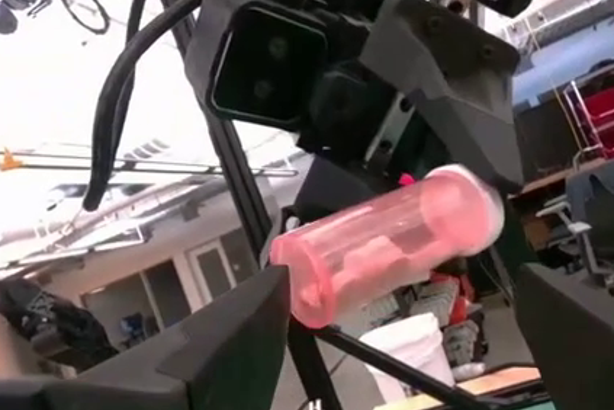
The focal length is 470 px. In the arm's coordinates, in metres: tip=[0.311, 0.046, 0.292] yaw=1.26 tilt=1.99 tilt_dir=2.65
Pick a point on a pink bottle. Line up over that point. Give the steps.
Pink bottle: pixel (370, 250)
Going straight down, the gripper lands at: (403, 280)
Error right in the image: about -0.004 m
Error up in the image: about -0.004 m
Image right, in the arm's axes = (cos(yaw), sin(yaw)) = (cos(1.26), sin(1.26)) = (0.306, 0.952)
Image up, in the arm's axes = (-sin(yaw), cos(yaw)) = (-0.952, 0.306)
Move = error right * image right + error up * image up = -0.004 * (0.306, 0.952) + (-0.004) * (-0.952, 0.306) = (0.003, -0.005) m
Goal = tip + move = (0.311, 0.046) + (0.003, -0.005) = (0.314, 0.041) m
Length of the move = sqrt(0.003^2 + (-0.005)^2) = 0.006 m
Lined up to begin with (within 0.02 m)? 0.006 < 0.02, so yes
